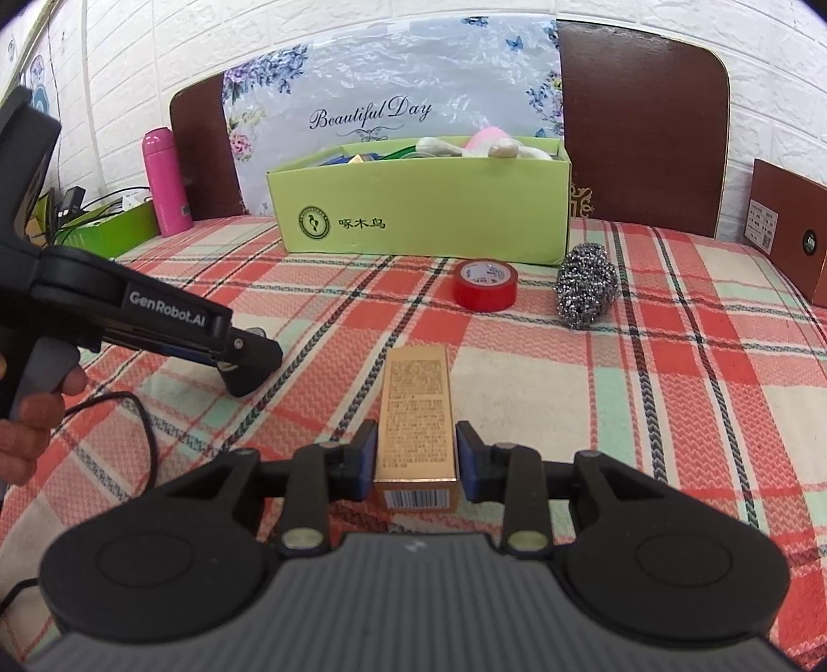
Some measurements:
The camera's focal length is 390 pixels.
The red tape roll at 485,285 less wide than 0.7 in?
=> no
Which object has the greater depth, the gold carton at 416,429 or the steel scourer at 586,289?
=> the steel scourer
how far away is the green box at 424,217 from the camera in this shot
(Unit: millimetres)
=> 313 mm
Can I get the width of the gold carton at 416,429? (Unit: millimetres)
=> 26 mm
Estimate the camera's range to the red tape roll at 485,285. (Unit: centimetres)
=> 25.5 cm
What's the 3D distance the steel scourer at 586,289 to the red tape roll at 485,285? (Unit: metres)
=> 0.069 m
